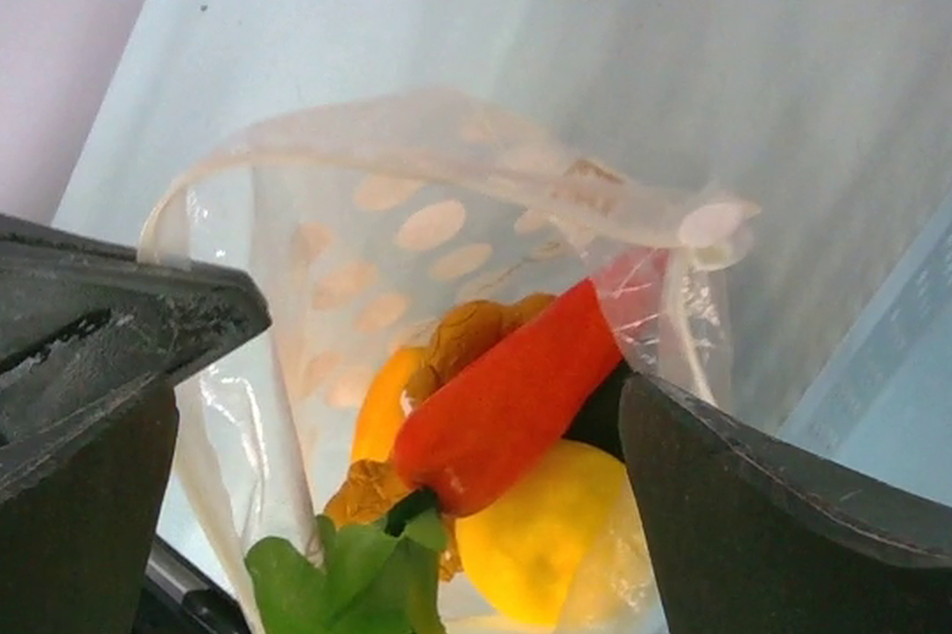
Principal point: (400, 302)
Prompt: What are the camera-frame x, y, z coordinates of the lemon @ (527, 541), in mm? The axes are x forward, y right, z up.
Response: [267, 45, -84]

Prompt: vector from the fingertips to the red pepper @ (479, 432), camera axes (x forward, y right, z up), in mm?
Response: [107, 27, -27]

